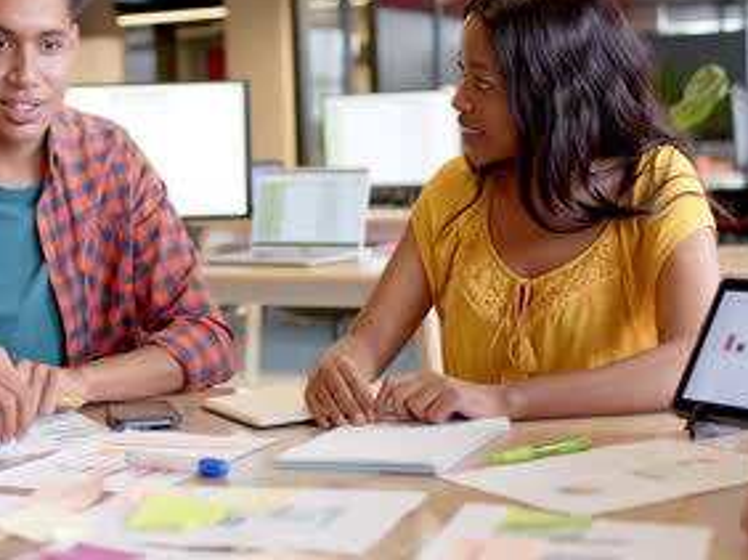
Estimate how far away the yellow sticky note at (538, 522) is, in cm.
110.7
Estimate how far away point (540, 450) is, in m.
1.39
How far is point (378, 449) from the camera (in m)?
1.42
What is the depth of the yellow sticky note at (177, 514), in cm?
118.1
